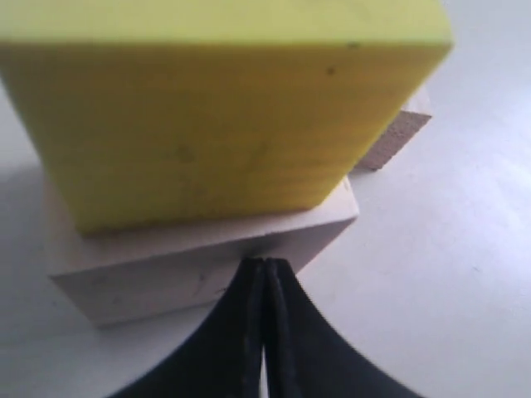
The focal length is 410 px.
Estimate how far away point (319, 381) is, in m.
0.06
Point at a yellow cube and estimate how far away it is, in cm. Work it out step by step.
Position in the image: (167, 111)
Opposite edges: (21, 116), (393, 116)
Apparent size = 393 − 21 = 372 px
Physical size ≈ 5.6 cm
Depth = focal length × physical size / apparent size = 410 × 5.6 / 372 = 6.2 cm
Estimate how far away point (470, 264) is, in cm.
20.5
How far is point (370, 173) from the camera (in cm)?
21.7
